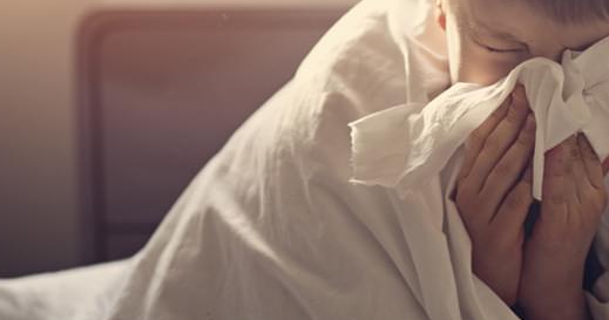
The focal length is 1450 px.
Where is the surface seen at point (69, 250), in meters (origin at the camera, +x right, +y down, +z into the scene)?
(-0.32, 0.12, 1.99)

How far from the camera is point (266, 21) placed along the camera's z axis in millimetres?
1645

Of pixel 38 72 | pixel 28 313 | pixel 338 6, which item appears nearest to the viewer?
pixel 28 313

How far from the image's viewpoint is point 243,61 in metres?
1.67

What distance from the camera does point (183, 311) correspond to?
1098 millimetres

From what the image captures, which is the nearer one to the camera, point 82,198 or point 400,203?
point 400,203

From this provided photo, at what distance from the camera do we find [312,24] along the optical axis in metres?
1.63

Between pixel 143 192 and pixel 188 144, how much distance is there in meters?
0.08

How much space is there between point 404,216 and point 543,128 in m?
0.12

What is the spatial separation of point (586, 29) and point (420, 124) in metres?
0.13

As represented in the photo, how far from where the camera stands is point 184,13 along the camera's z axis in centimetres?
164

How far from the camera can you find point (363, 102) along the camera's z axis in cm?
110

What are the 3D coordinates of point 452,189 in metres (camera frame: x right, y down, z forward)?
(0.11, 0.02, 1.09)

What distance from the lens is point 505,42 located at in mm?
1019

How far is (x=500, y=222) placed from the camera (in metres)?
1.06

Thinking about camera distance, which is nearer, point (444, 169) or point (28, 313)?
point (444, 169)

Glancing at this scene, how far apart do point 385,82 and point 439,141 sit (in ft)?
0.44

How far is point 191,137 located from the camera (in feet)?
5.59

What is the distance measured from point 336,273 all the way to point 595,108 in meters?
0.22

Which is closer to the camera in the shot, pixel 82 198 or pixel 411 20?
pixel 411 20

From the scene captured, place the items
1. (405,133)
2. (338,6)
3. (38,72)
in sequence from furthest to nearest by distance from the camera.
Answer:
(38,72) → (338,6) → (405,133)

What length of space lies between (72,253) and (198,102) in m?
0.40

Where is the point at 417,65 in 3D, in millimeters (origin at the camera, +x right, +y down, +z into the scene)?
(87, -74, 1121)
